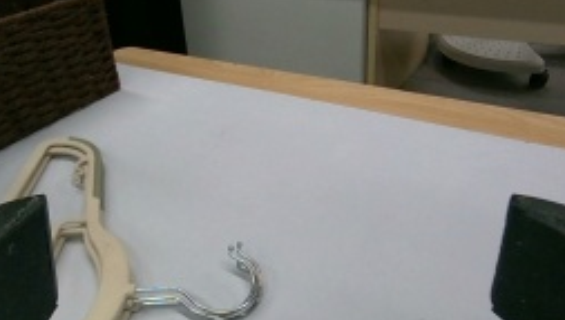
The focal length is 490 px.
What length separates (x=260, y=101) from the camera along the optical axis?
524mm

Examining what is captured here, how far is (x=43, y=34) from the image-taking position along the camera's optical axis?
18.76 inches

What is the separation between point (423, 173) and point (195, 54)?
63.27 inches

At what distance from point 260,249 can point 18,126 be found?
30.9 cm

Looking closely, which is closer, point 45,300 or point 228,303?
point 45,300

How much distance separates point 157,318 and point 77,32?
1.169 feet

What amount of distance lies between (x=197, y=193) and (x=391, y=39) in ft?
4.704

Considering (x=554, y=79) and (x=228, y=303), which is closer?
(x=228, y=303)

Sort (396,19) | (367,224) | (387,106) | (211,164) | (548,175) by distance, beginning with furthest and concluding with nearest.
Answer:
(396,19), (387,106), (211,164), (548,175), (367,224)

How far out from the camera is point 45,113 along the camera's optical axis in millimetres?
498

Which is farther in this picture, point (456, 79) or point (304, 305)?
point (456, 79)

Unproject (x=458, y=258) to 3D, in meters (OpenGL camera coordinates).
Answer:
(0.110, -0.063, -0.317)

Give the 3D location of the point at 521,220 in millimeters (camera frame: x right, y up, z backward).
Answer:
(43, -11, -93)

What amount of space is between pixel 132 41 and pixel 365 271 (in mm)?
1412

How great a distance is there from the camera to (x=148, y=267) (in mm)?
321

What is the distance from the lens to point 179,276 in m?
0.314

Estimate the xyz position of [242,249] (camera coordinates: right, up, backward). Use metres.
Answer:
(-0.028, -0.062, -0.332)

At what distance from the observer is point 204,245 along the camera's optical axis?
1.109 ft

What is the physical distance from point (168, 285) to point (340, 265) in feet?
0.370

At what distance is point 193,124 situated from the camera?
0.492m

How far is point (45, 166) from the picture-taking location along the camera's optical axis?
0.436m

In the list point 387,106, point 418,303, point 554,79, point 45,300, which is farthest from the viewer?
point 554,79

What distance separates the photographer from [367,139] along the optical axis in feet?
1.459
